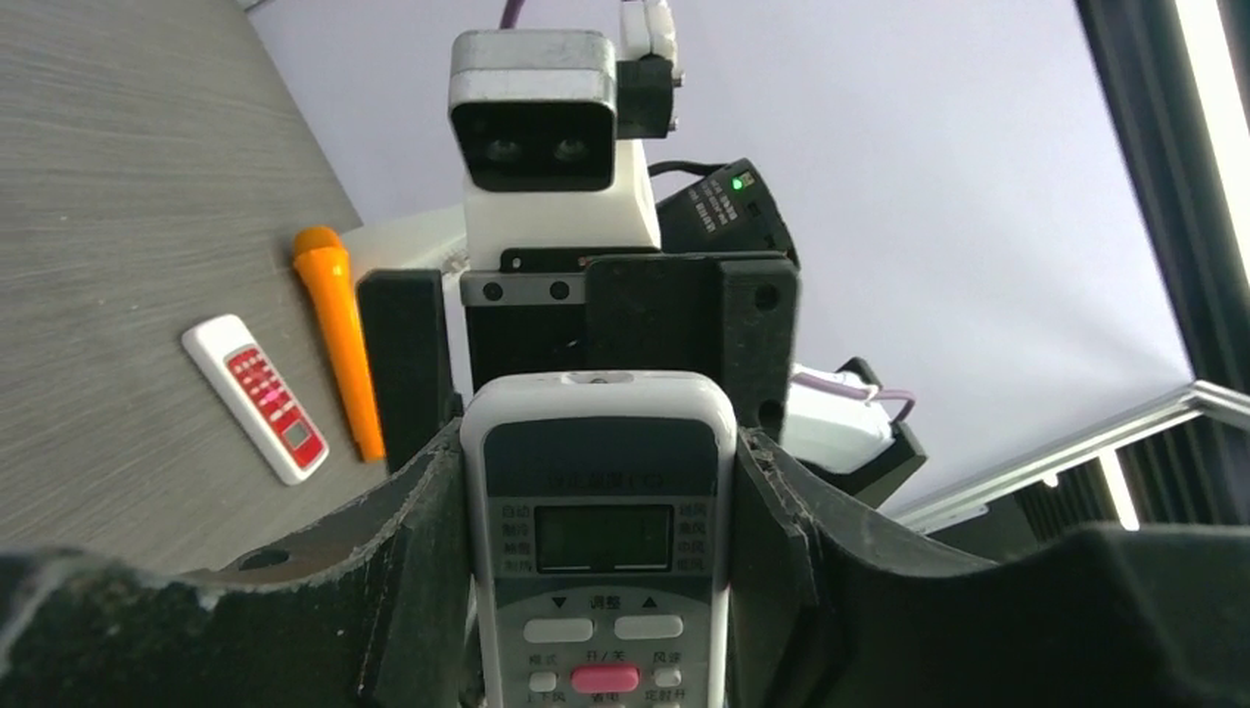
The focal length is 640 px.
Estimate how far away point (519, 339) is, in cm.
20.2
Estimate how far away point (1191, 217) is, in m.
0.838
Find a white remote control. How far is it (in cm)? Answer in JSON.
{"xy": [218, 342], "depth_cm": 45.4}
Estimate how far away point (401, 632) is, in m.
0.082
